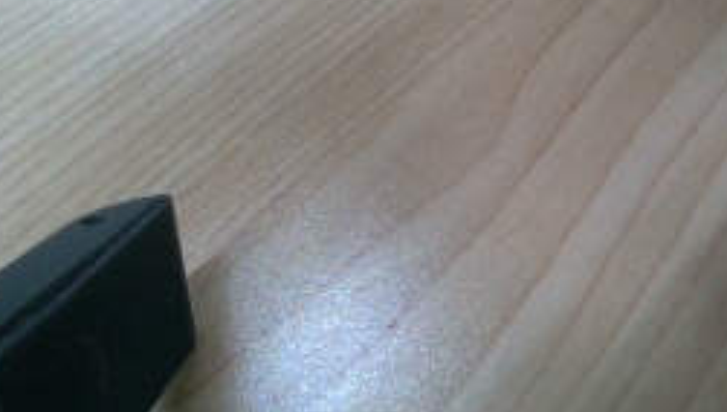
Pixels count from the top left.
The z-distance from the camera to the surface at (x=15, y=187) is 118 mm.
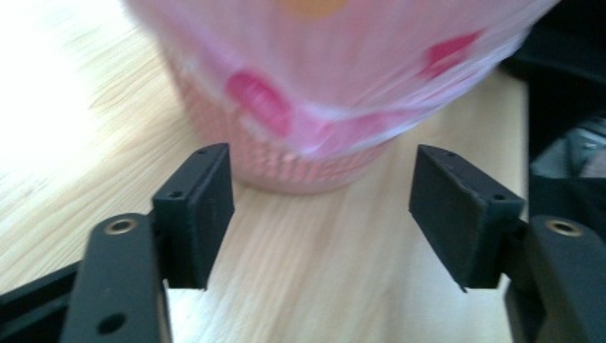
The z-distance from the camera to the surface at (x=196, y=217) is 76 mm.
